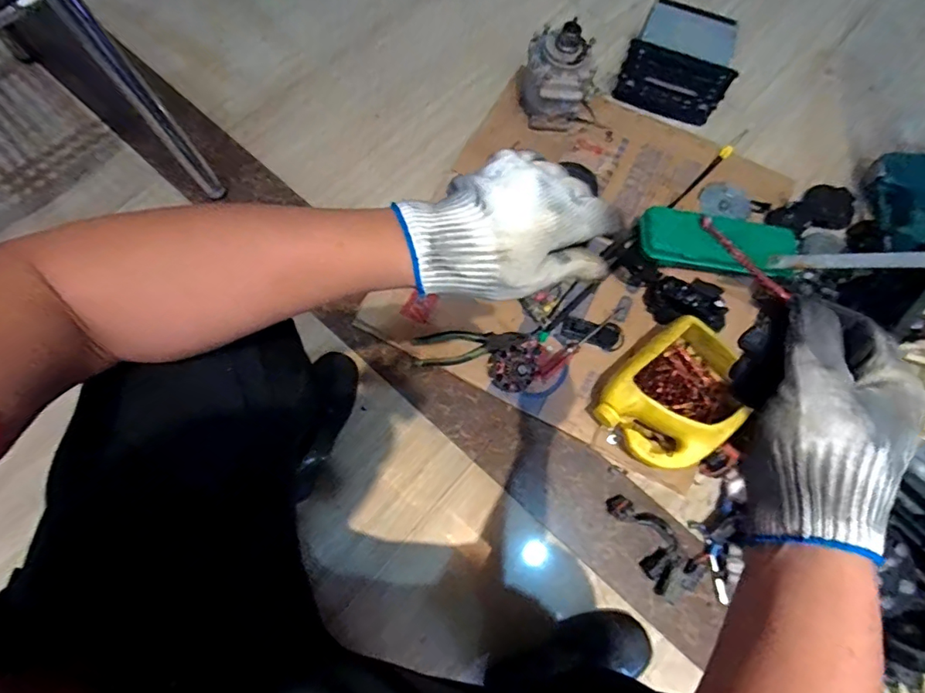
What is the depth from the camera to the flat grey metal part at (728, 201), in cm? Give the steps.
Edges: (698, 197), (750, 203)
True size parallel to the image plane ≈ 10.4 cm
Size in the image = √((750 − 698)² + (203 − 197)²) = 52 px
Focal length ≈ 490 px
Distance = focal length × true size / size in the image = 490 × 10.4 / 52 = 98.0 cm
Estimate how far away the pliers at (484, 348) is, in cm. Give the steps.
Edges: (416, 359), (523, 342)
True size parallel to the image plane ≈ 18.4 cm
Size in the image = √((523 − 416)² + (359 − 342)²) = 108 px
Distance = focal length × true size / size in the image = 490 × 18.4 / 108 = 83.5 cm
